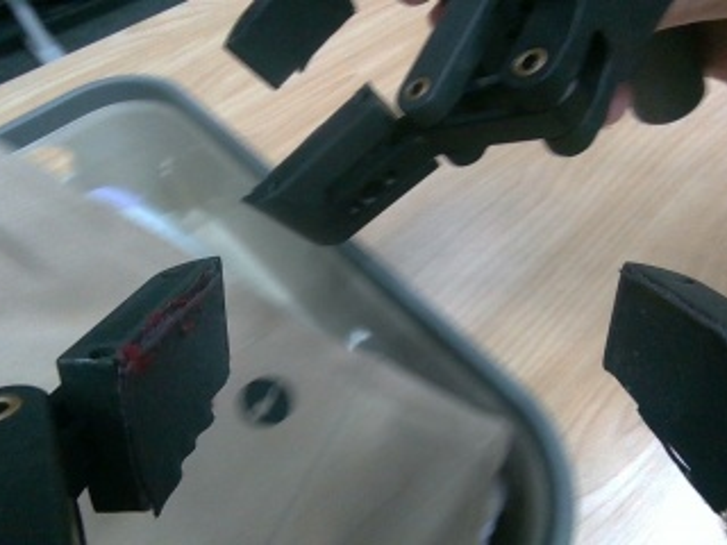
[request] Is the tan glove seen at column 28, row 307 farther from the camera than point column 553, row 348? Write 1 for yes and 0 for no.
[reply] 0
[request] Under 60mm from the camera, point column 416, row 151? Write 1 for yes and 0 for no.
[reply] 0
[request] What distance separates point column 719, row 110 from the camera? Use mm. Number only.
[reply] 331
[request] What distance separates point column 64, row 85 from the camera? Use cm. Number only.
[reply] 38.3
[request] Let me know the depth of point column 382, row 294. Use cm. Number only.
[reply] 16.8
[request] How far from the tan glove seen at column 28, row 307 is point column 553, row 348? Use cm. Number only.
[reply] 21.8
